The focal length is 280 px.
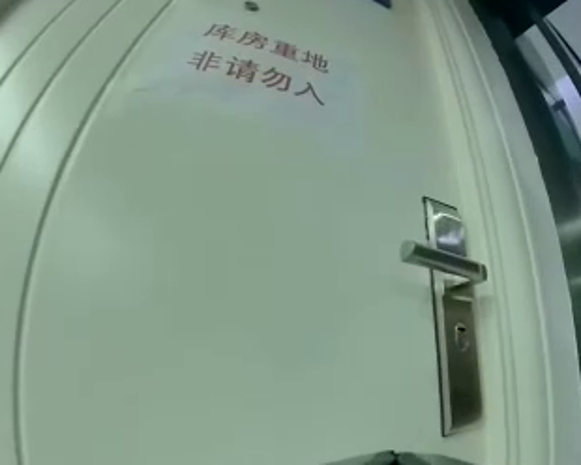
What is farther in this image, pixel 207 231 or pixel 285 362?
pixel 207 231

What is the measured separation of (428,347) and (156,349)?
0.953 ft

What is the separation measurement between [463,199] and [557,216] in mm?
347

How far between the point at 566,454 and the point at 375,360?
435 millimetres

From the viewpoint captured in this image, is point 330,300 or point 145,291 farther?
point 330,300

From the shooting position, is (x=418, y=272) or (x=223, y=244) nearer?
(x=223, y=244)

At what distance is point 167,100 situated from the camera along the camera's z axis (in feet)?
1.163

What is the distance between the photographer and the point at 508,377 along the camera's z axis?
0.868ft

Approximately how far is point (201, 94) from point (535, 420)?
0.629 metres

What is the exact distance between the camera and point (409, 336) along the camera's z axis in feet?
0.964

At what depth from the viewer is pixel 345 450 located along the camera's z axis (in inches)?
8.72

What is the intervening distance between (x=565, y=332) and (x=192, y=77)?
0.739 m

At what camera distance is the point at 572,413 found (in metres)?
0.263

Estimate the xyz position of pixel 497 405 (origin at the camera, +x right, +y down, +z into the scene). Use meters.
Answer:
(0.264, 0.226, 0.256)

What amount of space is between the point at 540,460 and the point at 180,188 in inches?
22.78

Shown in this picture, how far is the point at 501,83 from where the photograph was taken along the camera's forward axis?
2.304 feet

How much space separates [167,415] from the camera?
0.214 meters

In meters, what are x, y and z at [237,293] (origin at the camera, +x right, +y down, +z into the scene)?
(-0.051, 0.055, 0.274)

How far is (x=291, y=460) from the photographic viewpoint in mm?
211

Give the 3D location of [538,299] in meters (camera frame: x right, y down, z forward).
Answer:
(0.377, 0.086, 0.316)

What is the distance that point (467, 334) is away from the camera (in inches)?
11.90
